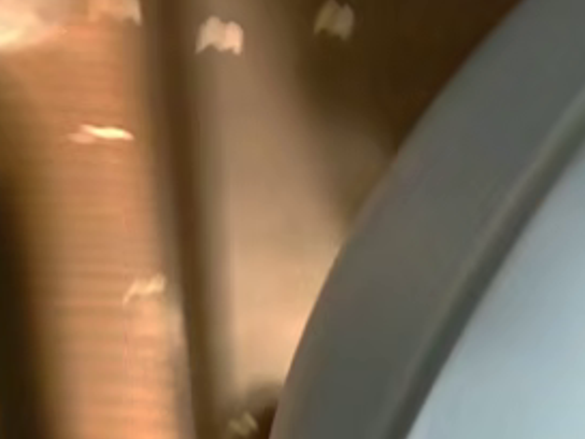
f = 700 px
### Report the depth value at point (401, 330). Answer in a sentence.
The image puts point (401, 330) at a depth of 0.064 m.

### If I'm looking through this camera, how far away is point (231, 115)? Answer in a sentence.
The depth of point (231, 115) is 0.180 m.

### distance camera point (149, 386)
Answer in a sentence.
Judging by eye, point (149, 386) is 0.204 m from the camera.

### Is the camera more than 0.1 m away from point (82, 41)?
yep

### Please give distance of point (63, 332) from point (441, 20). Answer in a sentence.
Point (63, 332) and point (441, 20) are 0.135 m apart.

